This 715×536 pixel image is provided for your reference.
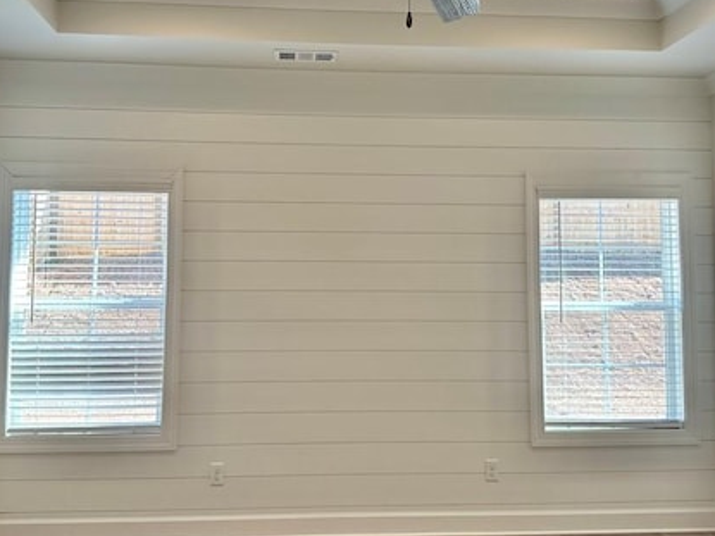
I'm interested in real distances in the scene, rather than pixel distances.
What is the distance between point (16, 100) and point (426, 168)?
2470 millimetres

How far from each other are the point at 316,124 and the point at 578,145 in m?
1.64

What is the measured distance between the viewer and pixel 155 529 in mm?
3895

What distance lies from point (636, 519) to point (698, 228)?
183cm

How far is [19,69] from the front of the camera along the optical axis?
3.89 m

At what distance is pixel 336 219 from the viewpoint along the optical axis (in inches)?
160

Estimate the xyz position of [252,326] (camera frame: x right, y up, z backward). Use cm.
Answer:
(-62, -34, -399)

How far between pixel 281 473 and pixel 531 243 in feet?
6.64

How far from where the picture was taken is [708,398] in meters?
4.21

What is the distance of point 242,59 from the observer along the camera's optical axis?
151 inches

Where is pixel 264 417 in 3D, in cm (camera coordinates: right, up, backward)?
(-55, -88, -398)

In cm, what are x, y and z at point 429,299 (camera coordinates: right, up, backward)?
(44, -18, -409)

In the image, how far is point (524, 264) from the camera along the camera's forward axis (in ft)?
13.5

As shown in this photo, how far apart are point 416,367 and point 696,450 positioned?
1.81m

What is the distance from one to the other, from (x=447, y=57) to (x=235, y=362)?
216 centimetres

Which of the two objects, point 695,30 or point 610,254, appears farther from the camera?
point 610,254

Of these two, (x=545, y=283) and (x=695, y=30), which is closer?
(x=695, y=30)

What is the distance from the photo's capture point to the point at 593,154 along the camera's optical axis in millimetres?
4179

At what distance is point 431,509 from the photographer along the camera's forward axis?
405 cm

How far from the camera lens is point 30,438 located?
3842 mm
